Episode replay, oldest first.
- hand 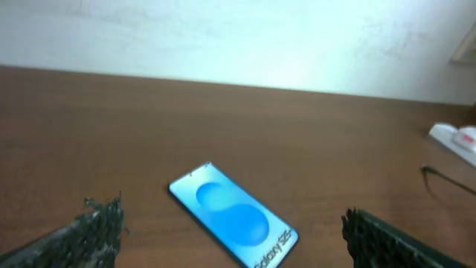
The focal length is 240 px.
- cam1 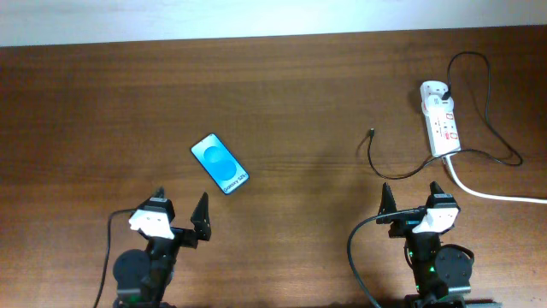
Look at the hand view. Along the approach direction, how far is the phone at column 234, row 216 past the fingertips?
0.143 meters
